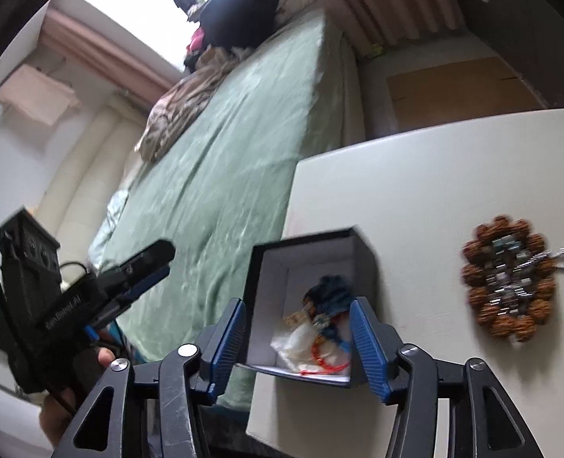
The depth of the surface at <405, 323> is one hundred seventy millimetres.
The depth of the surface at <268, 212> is three hundred forty-six millimetres.
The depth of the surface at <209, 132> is seven hundred fifty-seven millimetres.
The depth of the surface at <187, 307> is three hundred seventy-two millimetres.
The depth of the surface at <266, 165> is four hundred seven millimetres.
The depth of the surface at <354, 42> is one thousand eighty-seven millimetres.
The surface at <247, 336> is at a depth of two hundred millimetres.
